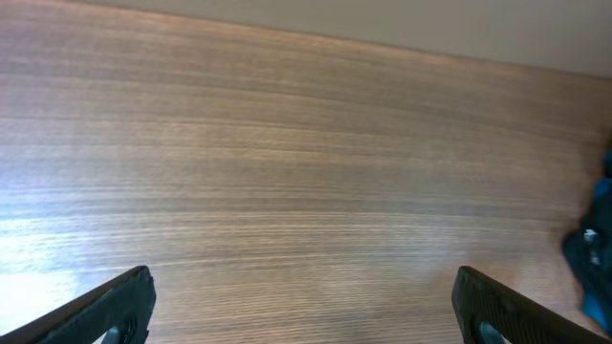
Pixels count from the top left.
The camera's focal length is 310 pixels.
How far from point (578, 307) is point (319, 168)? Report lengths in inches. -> 12.8
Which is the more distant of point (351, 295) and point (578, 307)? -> point (578, 307)
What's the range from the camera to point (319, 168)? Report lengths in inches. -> 13.0
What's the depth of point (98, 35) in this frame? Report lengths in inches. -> 12.8
